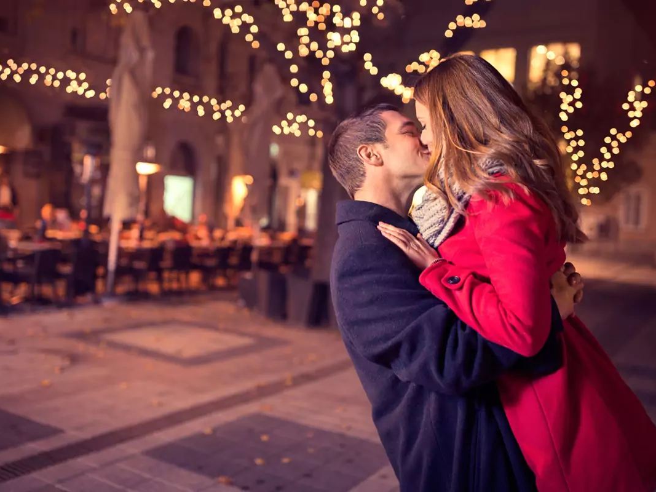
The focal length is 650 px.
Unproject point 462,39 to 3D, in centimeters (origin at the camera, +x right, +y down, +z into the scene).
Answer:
(187, -287, 906)

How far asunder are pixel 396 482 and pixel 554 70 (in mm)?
26158

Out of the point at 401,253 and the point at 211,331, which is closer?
the point at 401,253

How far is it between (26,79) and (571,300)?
750 inches

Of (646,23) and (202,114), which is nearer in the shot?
(646,23)

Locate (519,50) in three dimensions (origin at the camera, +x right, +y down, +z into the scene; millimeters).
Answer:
(9882, -10090, 33642)

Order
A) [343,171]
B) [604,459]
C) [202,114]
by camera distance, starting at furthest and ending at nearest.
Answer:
1. [202,114]
2. [343,171]
3. [604,459]

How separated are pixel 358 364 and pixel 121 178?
9588mm

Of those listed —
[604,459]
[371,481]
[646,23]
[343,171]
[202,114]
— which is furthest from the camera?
[202,114]

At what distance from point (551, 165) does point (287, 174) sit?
2735 cm

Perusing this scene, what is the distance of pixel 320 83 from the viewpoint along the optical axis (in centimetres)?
992

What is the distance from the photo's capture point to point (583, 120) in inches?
944

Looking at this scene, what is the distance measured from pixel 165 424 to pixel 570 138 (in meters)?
15.3

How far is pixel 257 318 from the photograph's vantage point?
417 inches

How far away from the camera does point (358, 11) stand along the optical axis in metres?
9.04

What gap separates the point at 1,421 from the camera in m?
5.19

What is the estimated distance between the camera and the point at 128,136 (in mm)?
10637

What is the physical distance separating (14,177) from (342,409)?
49.9 ft

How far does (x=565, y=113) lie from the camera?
18.8 metres

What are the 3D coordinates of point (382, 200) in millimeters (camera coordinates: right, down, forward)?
(162, -137, 1952)

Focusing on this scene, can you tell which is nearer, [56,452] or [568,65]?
[56,452]

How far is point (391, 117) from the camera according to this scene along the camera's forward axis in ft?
6.37

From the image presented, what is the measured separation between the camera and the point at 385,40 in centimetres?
944
